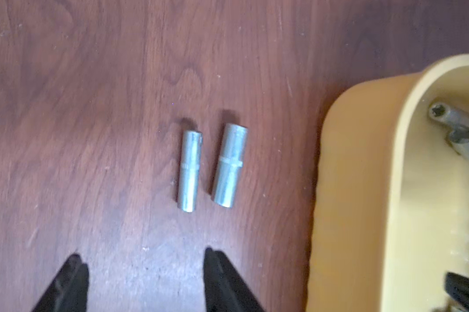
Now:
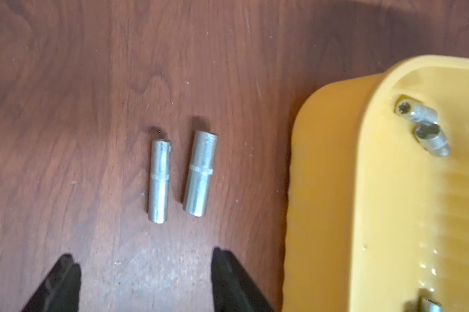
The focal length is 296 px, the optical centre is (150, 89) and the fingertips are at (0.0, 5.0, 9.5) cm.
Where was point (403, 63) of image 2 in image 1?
[440, 63]
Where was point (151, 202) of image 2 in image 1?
[181, 191]
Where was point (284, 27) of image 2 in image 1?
[316, 25]
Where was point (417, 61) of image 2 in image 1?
[455, 60]
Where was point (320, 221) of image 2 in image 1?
[351, 218]
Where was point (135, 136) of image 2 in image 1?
[166, 126]
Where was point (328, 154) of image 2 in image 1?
[361, 151]
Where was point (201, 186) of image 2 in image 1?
[231, 178]
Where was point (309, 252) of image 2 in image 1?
[338, 249]
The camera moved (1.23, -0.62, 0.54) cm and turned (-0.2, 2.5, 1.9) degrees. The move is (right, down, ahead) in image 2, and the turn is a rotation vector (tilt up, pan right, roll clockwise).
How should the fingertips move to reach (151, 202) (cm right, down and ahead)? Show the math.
In image 1: (181, 191)
Lens distortion: small
Without the rotation = (181, 191) rotated by (0.2, -2.5, -1.9) degrees = (171, 189)
Disparity in x = 171 - 151 = 20 px
Pixels from centre = 171 - 150 = 21 px
Depth = (focal length × move right - pixels from centre × move ahead) / disparity = (296 × 1.23 - 21 × 0.54) / 20 = (364.08 - 11.34) / 20 = 352.74 / 20 = 17.6 cm
Right of the camera ≈ 0.1 cm
Down from the camera ≈ 6.3 cm
Offset = (right, down, depth) - fingertips = (0.1, 6.3, 17.6) - (0.0, 5.0, 9.5) = (0.1, 1.3, 8.1) cm
Between the fingers? no
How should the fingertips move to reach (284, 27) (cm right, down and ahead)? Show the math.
In image 1: (316, 25)
Lens distortion: small
Without the rotation = (316, 25) rotated by (0.2, -2.5, -1.9) degrees = (297, 20)
Disparity in x = 297 - 284 = 13 px
Pixels from centre = 297 - 150 = 147 px
Depth = (focal length × move right - pixels from centre × move ahead) / disparity = (296 × 1.23 - 147 × 0.54) / 13 = (364.08 - 79.38) / 13 = 284.7 / 13 = 21.9 cm
Right of the camera ≈ 10.0 cm
Down from the camera ≈ -4.3 cm
Offset = (right, down, depth) - fingertips = (10.0, -4.3, 21.9) - (0.0, 5.0, 9.5) = (10.0, -9.3, 12.4) cm
Between the fingers? no
